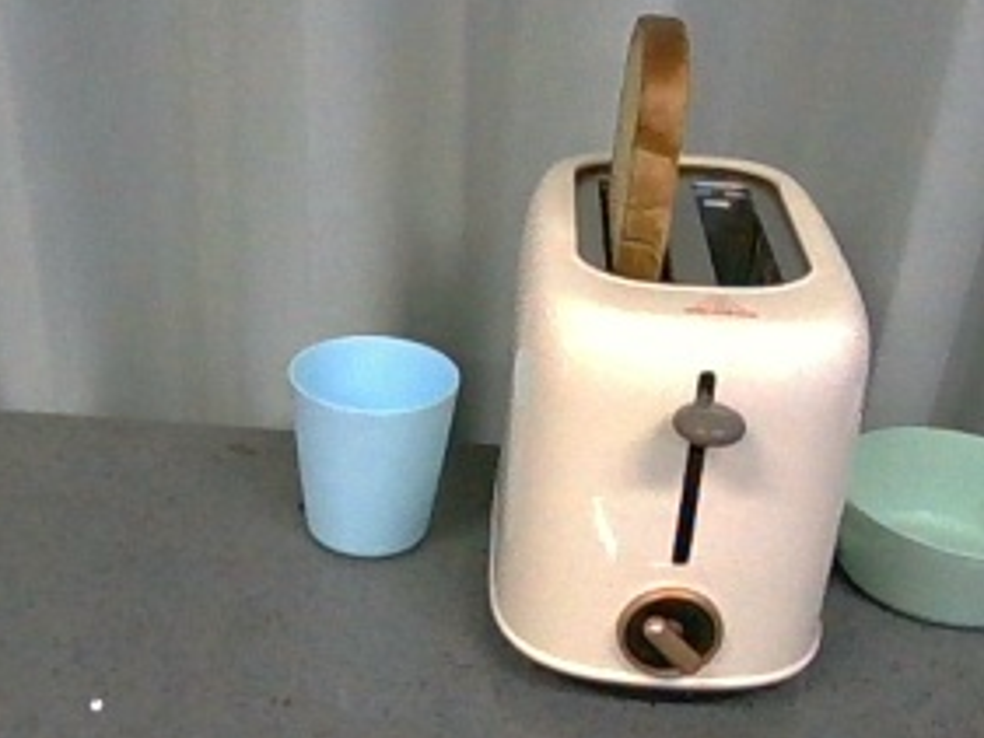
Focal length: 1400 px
[request] Could you tell me the width of the toaster, in mm? Just the number.
[reply] 127
[request] Along the viewing direction, how far away is the toaster, in mm? Just the number.
[reply] 488
